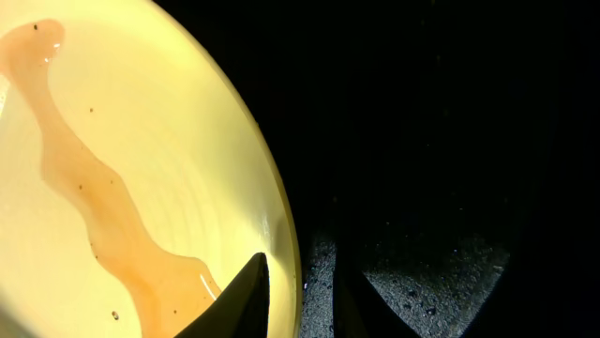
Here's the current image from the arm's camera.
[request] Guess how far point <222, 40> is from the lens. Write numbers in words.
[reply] Ten centimetres.
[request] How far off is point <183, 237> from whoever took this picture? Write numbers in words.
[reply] Eleven centimetres.
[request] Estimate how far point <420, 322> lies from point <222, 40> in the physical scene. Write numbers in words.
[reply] Eleven centimetres.
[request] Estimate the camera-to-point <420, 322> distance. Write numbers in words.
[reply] Ten centimetres.
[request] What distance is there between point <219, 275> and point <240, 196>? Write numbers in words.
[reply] Three centimetres.
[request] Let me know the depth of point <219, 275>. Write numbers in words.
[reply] Eleven centimetres.
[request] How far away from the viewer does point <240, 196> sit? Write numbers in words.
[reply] Ten centimetres.
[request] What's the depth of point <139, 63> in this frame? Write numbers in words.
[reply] Ten centimetres.
